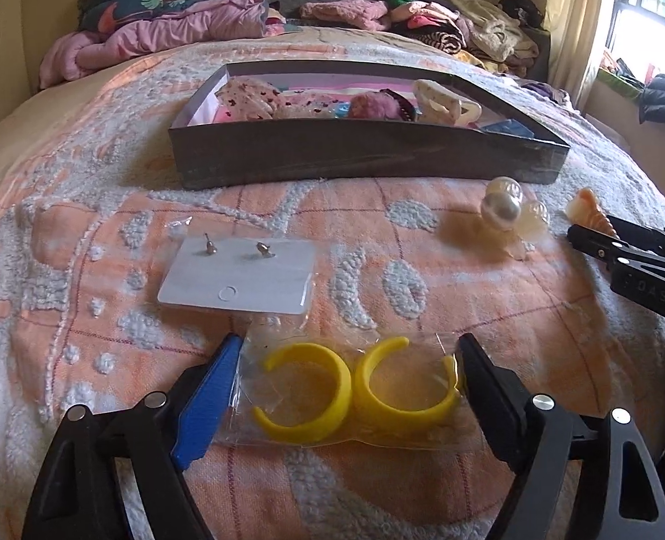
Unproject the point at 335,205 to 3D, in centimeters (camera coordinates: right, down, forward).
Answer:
(0.2, -3.4, 16.0)

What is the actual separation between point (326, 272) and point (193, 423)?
0.083m

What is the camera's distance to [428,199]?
0.171 metres

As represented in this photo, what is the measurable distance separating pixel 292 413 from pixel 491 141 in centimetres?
19.7

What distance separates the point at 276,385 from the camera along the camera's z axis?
4.00 inches

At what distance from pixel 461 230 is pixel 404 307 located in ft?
0.215

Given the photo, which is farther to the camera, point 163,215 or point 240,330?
point 163,215

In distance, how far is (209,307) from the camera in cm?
10.8

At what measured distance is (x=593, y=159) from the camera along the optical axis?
29.4cm

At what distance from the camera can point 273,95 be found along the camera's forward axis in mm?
210

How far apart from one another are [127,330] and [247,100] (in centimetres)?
15.6

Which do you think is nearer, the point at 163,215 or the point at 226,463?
the point at 226,463

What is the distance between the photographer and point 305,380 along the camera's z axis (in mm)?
103

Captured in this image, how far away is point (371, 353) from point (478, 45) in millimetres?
1884

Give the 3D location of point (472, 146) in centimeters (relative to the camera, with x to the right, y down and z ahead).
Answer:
(9.2, -8.1, 17.6)

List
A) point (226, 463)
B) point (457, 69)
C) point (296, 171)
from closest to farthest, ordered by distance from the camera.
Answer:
1. point (226, 463)
2. point (296, 171)
3. point (457, 69)

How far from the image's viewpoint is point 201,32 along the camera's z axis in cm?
87.6

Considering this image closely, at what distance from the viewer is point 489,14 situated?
1.133m

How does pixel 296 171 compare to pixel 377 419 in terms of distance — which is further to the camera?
pixel 296 171

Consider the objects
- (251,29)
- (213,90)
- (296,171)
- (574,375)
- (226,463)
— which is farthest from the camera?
(251,29)

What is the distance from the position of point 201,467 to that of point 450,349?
103 mm

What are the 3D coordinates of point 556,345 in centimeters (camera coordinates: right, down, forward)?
(10.6, 3.7, 11.5)

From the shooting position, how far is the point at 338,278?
132 millimetres
